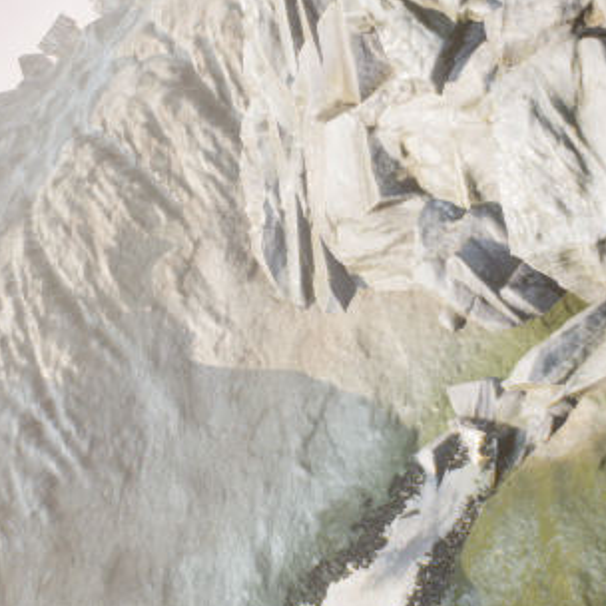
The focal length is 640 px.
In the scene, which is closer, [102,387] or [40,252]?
[102,387]

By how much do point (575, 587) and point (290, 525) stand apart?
11.7m

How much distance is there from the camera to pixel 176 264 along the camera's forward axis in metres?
36.0

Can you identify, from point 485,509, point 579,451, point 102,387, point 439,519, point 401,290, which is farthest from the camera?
point 102,387

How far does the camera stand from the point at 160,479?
30456 mm

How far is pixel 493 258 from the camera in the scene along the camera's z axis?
21373 mm

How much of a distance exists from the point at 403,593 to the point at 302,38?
2081 cm

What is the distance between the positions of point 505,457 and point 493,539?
233 centimetres

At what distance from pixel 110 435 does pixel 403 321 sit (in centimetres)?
1726

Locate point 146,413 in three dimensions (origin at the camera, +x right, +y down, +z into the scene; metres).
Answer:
(-8.19, 5.53, 32.97)

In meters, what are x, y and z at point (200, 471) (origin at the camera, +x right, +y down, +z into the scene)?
(-4.75, 7.30, 29.23)

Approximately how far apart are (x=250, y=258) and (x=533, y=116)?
1735cm

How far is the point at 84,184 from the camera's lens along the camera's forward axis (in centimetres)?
4393

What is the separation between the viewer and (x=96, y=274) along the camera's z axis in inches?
1550

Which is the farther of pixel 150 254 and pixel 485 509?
pixel 150 254

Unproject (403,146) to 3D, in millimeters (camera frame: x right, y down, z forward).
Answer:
(3564, -5820, 23456)

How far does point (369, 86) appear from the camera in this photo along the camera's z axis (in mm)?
24015

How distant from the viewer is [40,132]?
63867mm

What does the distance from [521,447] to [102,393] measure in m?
23.3

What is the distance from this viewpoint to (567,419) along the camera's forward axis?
18209 mm

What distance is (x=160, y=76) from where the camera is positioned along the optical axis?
43835 millimetres

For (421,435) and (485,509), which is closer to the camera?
(485,509)

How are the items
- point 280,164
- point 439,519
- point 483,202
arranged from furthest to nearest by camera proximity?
point 280,164
point 483,202
point 439,519
